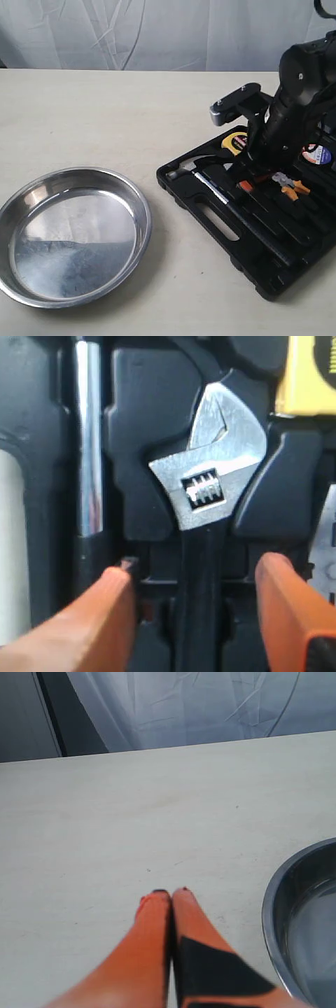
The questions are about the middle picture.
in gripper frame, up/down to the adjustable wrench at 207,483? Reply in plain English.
Aligning the fingers with the adjustable wrench at 207,483, as seen in the wrist camera, takes a vertical move of 2.5 cm up.

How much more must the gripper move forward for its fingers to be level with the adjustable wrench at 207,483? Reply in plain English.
In the gripper's forward direction, the gap from the tips to the adjustable wrench at 207,483 measures 3.3 cm.

